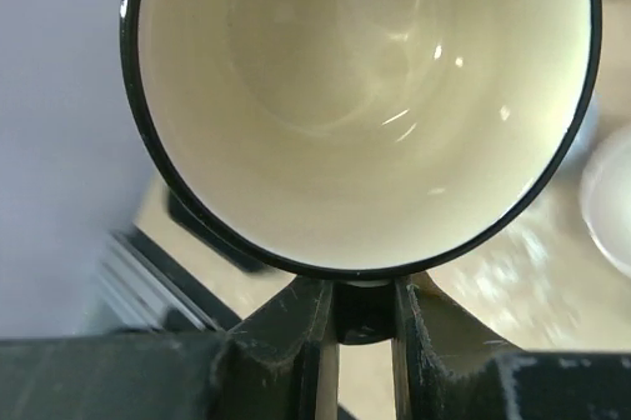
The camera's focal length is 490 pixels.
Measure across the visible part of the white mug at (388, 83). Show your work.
Physical span ≈ 9.0 cm
Edges: (125, 83), (592, 83)
Apparent span = 592 - 125 = 467 px
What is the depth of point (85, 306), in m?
0.802
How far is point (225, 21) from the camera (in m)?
0.118
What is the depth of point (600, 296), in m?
0.409
